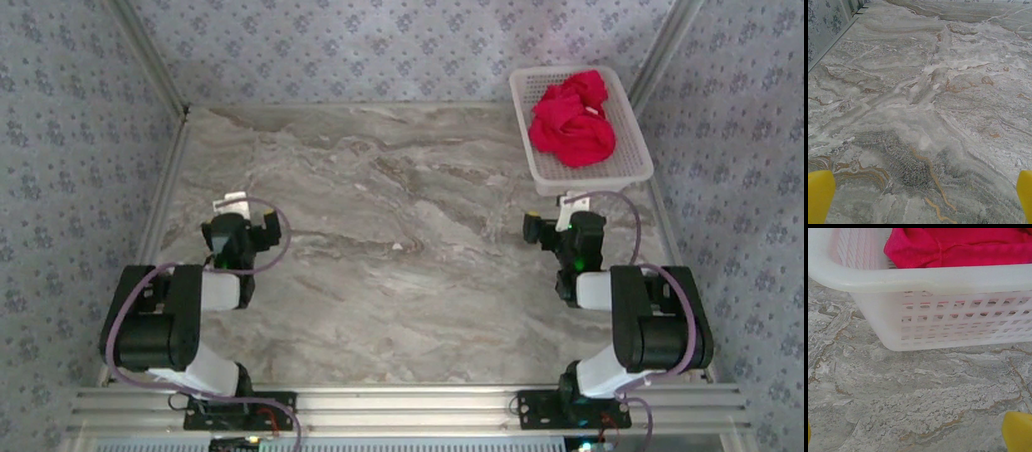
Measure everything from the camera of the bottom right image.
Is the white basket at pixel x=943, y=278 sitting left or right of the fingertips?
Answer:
right
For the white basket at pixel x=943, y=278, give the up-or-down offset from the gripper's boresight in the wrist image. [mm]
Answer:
63 mm up
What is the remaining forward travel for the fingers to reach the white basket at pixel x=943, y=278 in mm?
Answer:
approx. 19 mm
